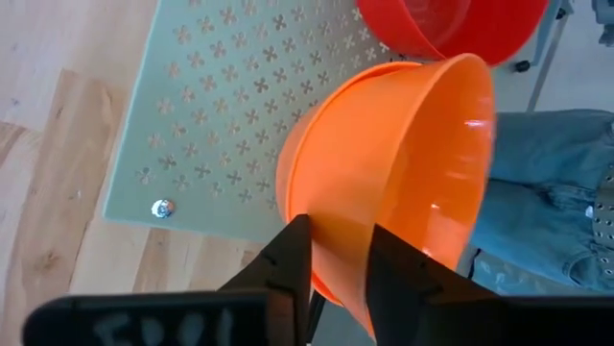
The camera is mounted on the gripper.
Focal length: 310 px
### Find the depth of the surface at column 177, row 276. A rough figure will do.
290 millimetres

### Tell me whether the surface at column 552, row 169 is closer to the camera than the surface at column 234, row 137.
No

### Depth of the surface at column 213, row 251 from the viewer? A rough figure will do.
301 millimetres

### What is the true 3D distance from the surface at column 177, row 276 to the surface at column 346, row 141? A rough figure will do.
253 millimetres

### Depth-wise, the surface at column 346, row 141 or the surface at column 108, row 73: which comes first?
The surface at column 346, row 141

